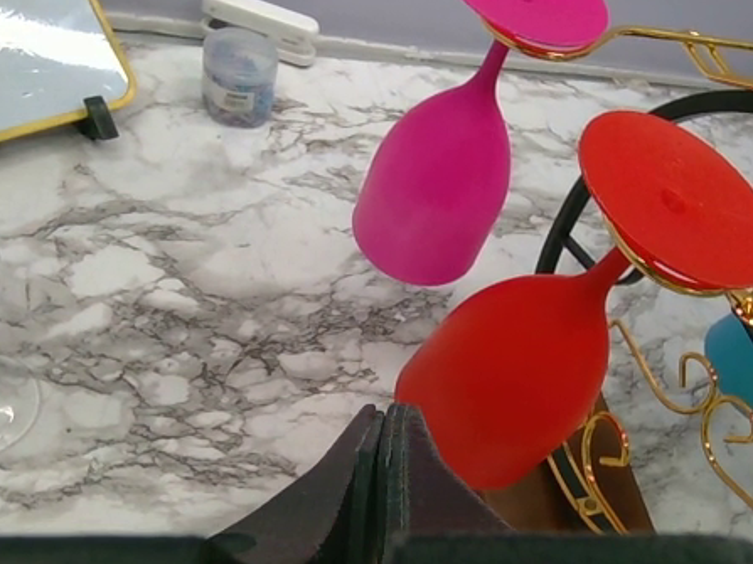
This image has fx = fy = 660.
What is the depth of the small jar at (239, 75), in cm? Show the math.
Real size ~ 7.7 cm
Edges: (238, 125), (241, 29)
Apparent size = sqrt((241 - 238)**2 + (125 - 29)**2) = 96 px
Distance from the camera = focal length * real size / apparent size = 660 * 7.7 / 96 = 52.9 cm
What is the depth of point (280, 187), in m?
0.531
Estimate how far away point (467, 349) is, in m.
0.277
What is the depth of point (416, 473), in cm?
10.0
